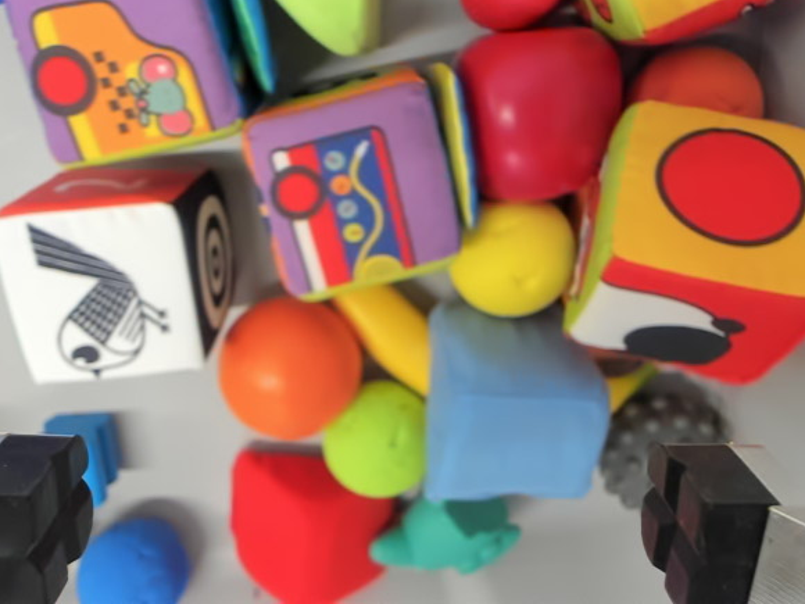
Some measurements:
Which way in the image should the yellow ball seen at [512, 267] be dragged so it ends up nearer the green ball seen at [374, 445], right or left? Return JSON. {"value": "left"}
Which sideways nudge to the green ball seen at [374, 445] is the risky one with the yellow ball seen at [512, 267] nearby, right or left from the camera's view? Return JSON. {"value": "right"}
In top-left-origin pixel coordinates, is the y of the light blue block seen at [519, 410] minus the y of the yellow ball seen at [512, 267] negative or positive? Return JSON. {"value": "positive"}
Would cropping away the right half of this picture keep the blue ball seen at [136, 563] in view? Return JSON. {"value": "yes"}
The gripper is over the light blue block seen at [519, 410] and must go to the blue ball seen at [136, 563]. Which way across the image should it move, right or left? Return JSON. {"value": "left"}
